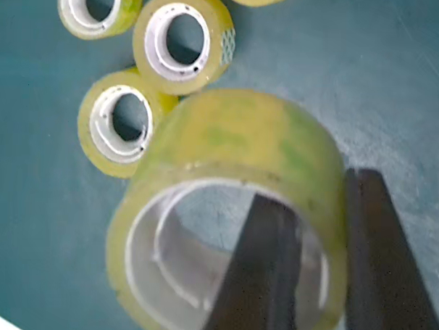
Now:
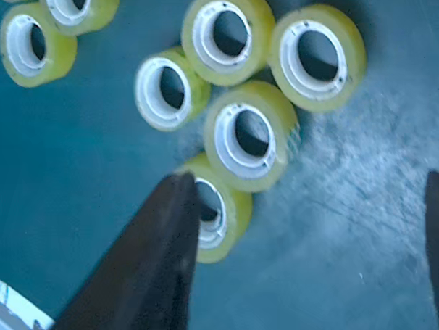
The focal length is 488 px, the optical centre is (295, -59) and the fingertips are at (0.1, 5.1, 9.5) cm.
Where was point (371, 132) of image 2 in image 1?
[308, 34]
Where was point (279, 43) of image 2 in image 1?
out of view
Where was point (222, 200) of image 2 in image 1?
[148, 109]
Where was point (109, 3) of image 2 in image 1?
out of view
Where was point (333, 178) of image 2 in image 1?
[267, 82]
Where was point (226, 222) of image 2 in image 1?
[151, 130]
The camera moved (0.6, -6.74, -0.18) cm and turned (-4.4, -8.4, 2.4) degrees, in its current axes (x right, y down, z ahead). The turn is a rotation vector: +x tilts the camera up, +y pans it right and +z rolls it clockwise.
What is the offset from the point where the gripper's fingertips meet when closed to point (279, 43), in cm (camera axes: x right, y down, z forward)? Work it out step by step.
Match in image 1: out of view, so can't triangulate
Depth ~ 25.0 cm
Right of the camera ~ -0.8 cm
Down from the camera ~ 4.9 cm
Offset = (right, down, depth) - fingertips = (-0.8, 4.9, 25.0) - (0.1, 5.1, 9.5) = (-0.9, -0.2, 15.5) cm
Would the fingertips close on that exact spot? no
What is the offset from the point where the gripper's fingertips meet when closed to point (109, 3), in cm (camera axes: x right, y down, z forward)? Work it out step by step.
Match in image 1: out of view, so can't triangulate
Depth ~ 29.9 cm
Right of the camera ~ -11.5 cm
Down from the camera ~ 3.5 cm
Offset = (right, down, depth) - fingertips = (-11.5, 3.5, 29.9) - (0.1, 5.1, 9.5) = (-11.6, -1.6, 20.4) cm
Would the fingertips close on that exact spot? no
